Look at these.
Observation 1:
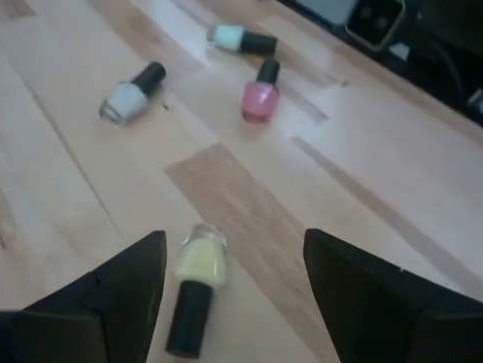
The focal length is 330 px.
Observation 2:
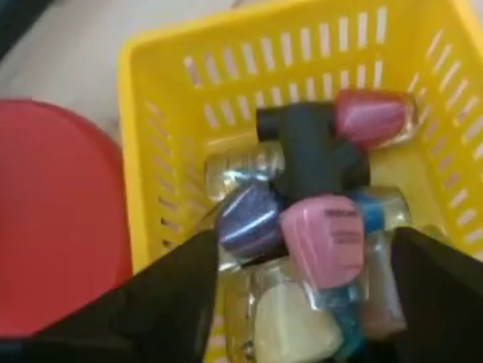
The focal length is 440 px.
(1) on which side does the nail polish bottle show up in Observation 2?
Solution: right
